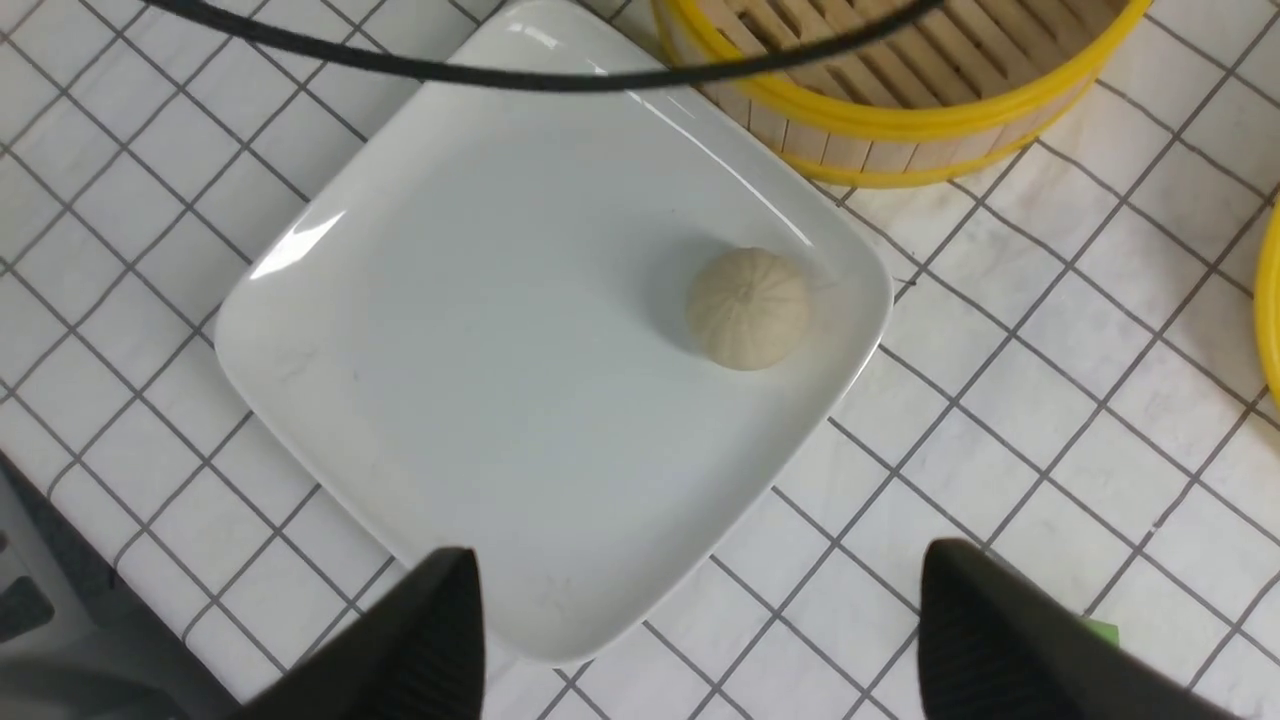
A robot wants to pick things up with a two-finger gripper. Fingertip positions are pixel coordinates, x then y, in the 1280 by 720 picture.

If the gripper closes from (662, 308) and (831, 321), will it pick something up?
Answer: Yes

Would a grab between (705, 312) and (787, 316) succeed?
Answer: No

